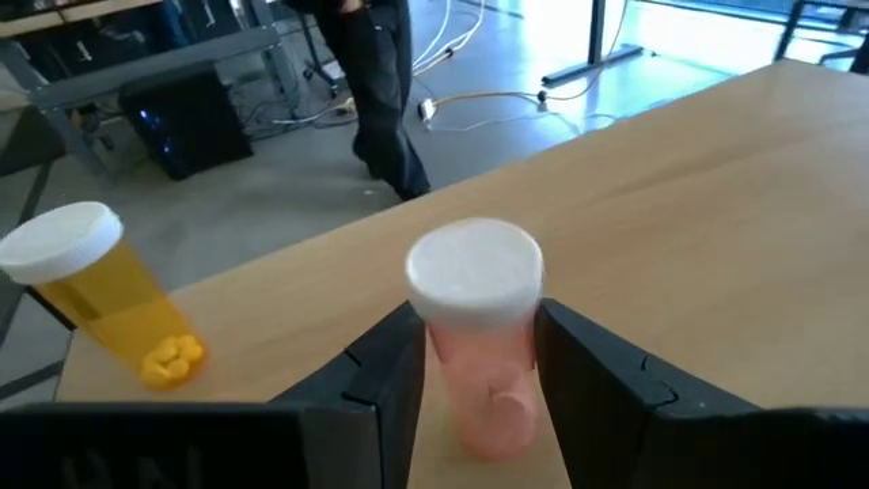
Horizontally speaking, is the white cap at (56, 245) between the red-pink medicine bottle at (475, 262) and the right edge of the image? Return JSON. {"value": "no"}
Which way would a fan aimed from the red-pink medicine bottle at (475, 262) at the white cap at (56, 245) push the air, left or right as seen by the camera? Return JSON. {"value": "left"}
